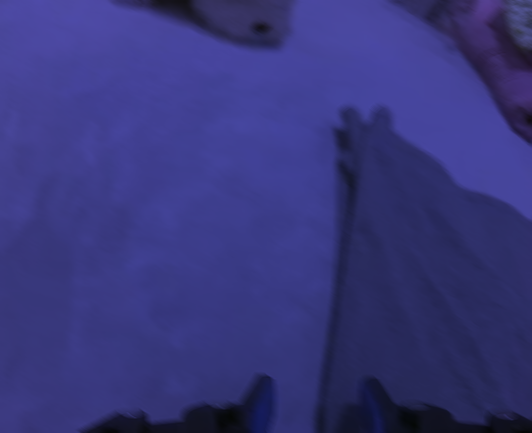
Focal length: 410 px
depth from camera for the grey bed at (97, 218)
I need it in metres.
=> 0.194 meters
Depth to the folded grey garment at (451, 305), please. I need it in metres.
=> 0.221 meters
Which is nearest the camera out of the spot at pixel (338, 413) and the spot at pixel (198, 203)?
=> the spot at pixel (338, 413)
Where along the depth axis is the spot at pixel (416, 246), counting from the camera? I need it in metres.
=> 0.251 meters
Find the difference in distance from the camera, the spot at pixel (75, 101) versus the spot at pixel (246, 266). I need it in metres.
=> 0.038 meters
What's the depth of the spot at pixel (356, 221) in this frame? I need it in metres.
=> 0.245 meters
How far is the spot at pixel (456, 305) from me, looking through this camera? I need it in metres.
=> 0.223 meters
